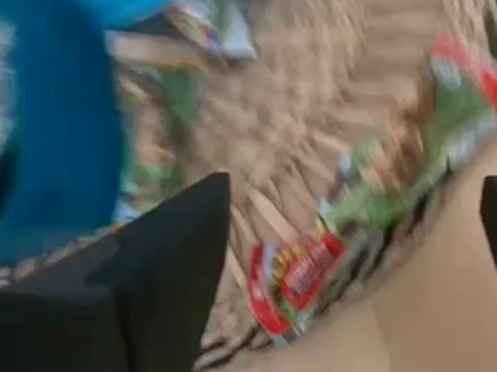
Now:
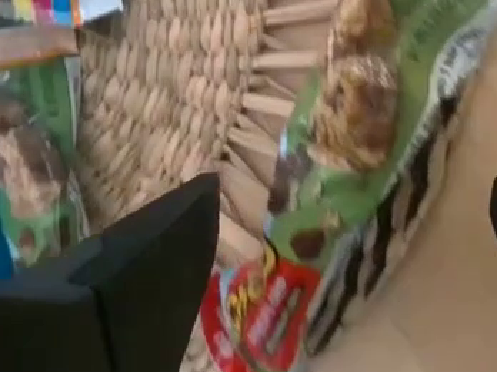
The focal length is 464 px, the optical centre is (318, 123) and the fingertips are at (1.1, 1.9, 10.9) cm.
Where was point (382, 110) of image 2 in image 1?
[414, 159]
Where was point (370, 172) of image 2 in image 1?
[395, 195]
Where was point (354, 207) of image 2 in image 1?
[380, 213]
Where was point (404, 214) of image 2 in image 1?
[404, 233]
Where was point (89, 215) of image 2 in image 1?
[178, 181]
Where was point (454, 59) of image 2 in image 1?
[461, 144]
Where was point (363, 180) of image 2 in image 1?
[389, 198]
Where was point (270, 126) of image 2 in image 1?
[324, 157]
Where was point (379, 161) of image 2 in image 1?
[402, 190]
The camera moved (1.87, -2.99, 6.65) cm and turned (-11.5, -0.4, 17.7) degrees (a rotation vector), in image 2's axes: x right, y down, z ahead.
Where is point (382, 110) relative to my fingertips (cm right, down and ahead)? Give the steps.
In image 1: (414, 159)
Lens distortion: small
With the camera's turn undone = (414, 159) rotated by (11.5, 0.4, -17.7) degrees = (410, 35)
Disparity in y = 35 - 110 = -75 px
Pixels from centre = 35 - 123 = -88 px
Depth = (focal length * move down - pixels from centre * move ahead) / disparity = (464 * (-2.99) - (-88) * 6.65) / (-75) = (-1387.36 - (-585.2)) / (-75) = -802.16 / (-75) = 10.7 cm
Right of the camera = (x - centre x) * depth / focal length = (382 - 318) * 10.7 / 464 = 1.5 cm
Down from the camera = (y - centre y) * depth / focal length = (110 - 123) * 10.7 / 464 = -0.3 cm
From the fingertips = (right, down, depth) - fingertips = (1.5, -0.3, 10.7) - (1.1, 1.9, 10.9) = (0.4, -2.2, -0.2) cm
If I closed now, would that point be between the fingertips? no
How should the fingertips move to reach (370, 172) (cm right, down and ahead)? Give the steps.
In image 1: (395, 195)
Lens distortion: small
With the camera's turn undone = (395, 195) rotated by (11.5, 0.4, -17.7) degrees = (402, 76)
Disparity in y = 76 - 172 = -96 px
Pixels from centre = 76 - 123 = -47 px
Depth = (focal length * move down - pixels from centre * move ahead) / disparity = (464 * (-2.99) - (-47) * 6.65) / (-96) = (-1387.36 - (-312.55)) / (-96) = -1074.81 / (-96) = 11.2 cm
Right of the camera = (x - centre x) * depth / focal length = (370 - 318) * 11.2 / 464 = 1.3 cm
Down from the camera = (y - centre y) * depth / focal length = (172 - 123) * 11.2 / 464 = 1.2 cm
From the fingertips = (right, down, depth) - fingertips = (1.3, 1.2, 11.2) - (1.1, 1.9, 10.9) = (0.2, -0.7, 0.3) cm
If I closed now, would that point be between the fingertips? maybe
